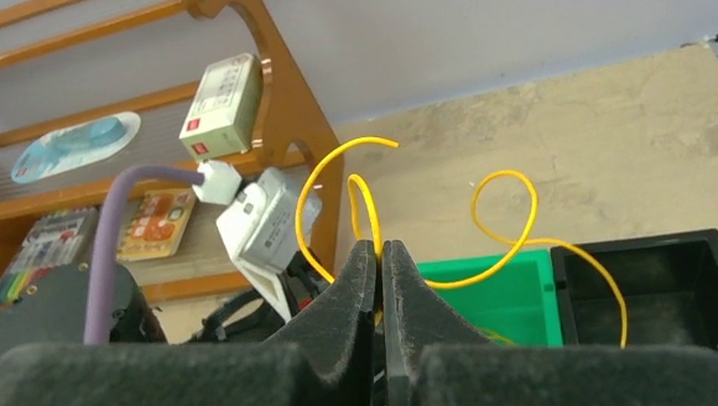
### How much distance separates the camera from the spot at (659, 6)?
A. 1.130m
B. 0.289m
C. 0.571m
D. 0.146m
C

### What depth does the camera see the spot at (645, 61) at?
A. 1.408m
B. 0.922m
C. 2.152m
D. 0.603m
D

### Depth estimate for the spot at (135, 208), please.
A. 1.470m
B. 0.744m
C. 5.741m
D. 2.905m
B

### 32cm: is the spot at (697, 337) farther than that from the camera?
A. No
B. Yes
B

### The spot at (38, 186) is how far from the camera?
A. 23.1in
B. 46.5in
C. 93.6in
A

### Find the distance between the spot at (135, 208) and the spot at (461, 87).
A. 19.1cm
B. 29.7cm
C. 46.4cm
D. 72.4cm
C

